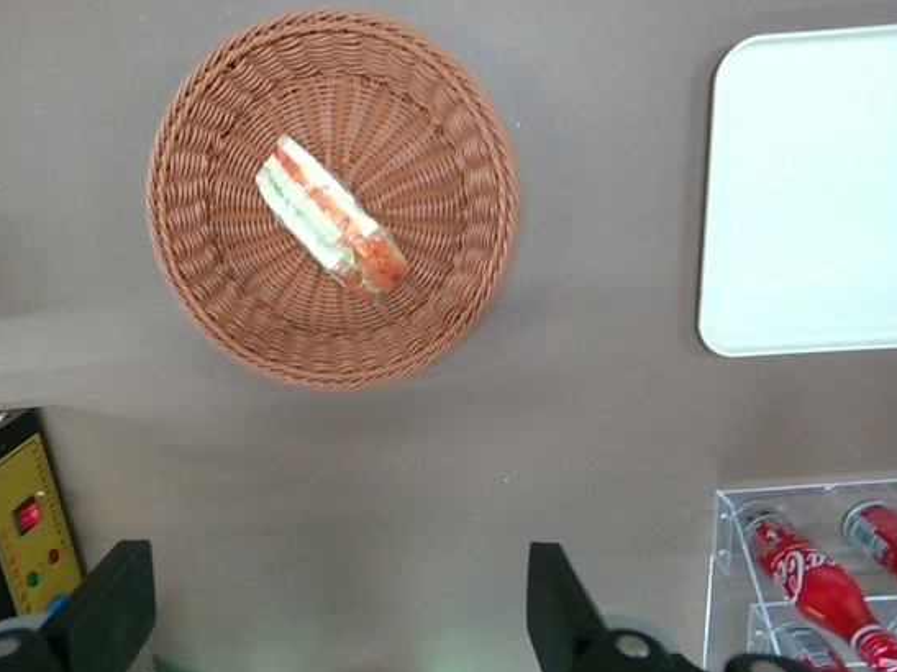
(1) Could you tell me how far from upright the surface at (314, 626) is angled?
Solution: 90°
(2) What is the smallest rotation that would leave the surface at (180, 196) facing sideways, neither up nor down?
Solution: 27°
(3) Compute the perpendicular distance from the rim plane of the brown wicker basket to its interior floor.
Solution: 5 cm
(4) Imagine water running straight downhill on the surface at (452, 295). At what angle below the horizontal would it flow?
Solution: 53°
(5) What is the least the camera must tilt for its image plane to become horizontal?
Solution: 15°
